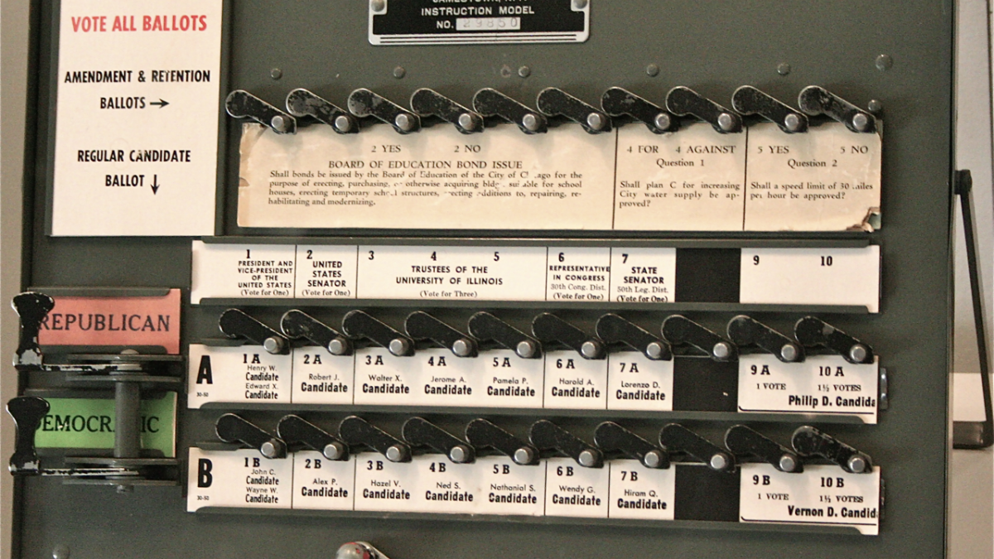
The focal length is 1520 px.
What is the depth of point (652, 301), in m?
0.607
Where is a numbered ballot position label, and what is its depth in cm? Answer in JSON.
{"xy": [811, 496], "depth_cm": 59.7}
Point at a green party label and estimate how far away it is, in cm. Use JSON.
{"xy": [101, 424], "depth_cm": 63.8}
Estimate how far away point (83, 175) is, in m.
0.644
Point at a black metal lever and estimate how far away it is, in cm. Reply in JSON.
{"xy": [629, 445], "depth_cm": 59.8}
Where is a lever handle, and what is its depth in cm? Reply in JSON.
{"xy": [632, 337], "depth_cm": 60.0}
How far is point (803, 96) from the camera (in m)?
0.592
